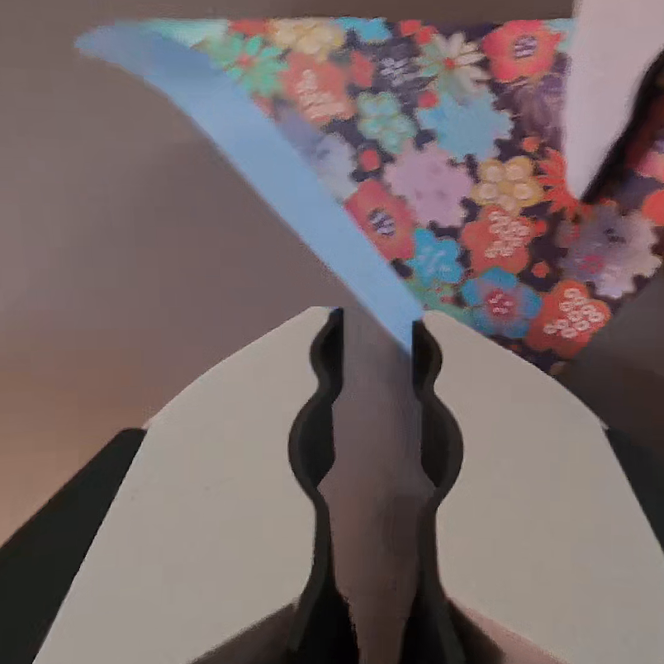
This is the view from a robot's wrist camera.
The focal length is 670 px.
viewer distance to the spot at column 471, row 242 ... 7 inches
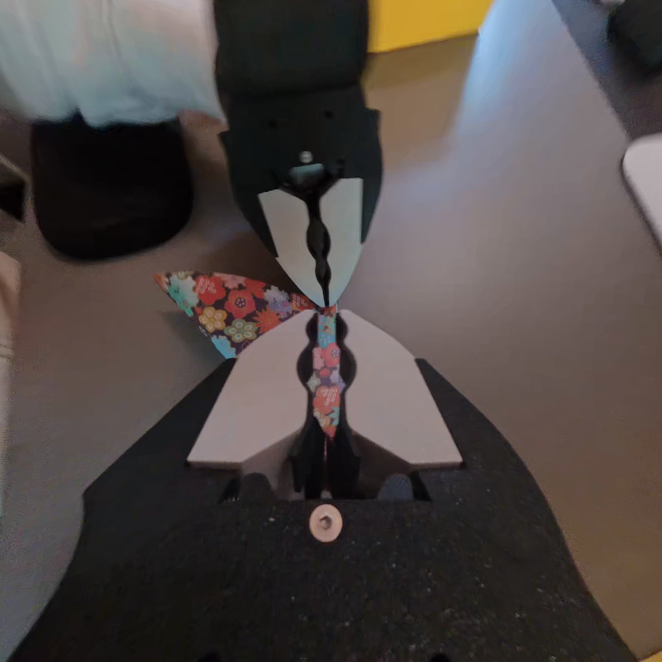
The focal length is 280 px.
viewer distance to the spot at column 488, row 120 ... 11 inches
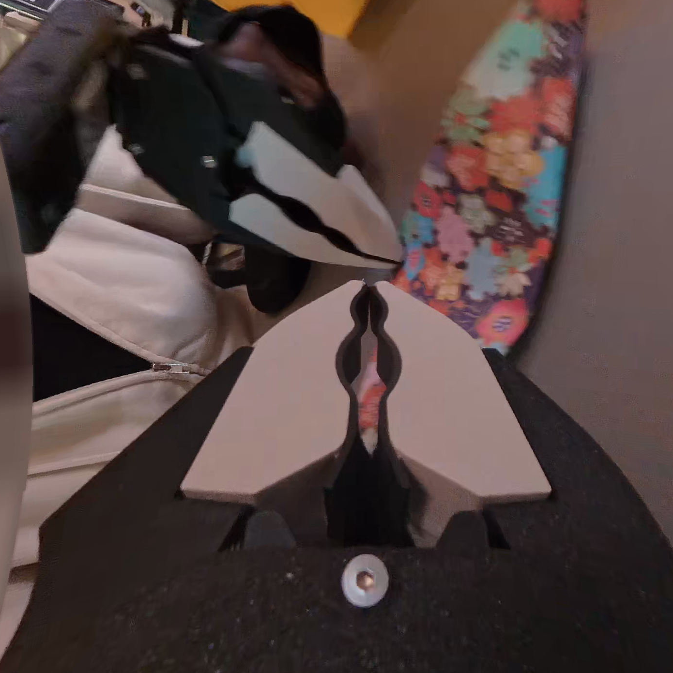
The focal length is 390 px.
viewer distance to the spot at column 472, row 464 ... 3 inches
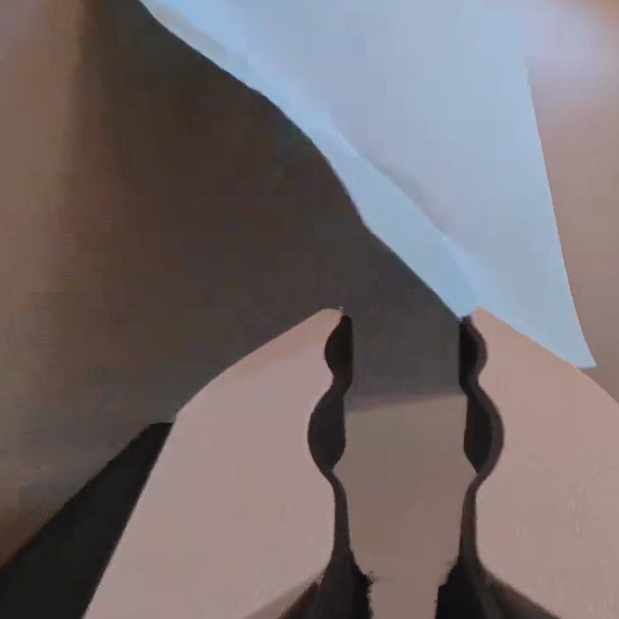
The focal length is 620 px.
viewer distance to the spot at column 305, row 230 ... 8 inches
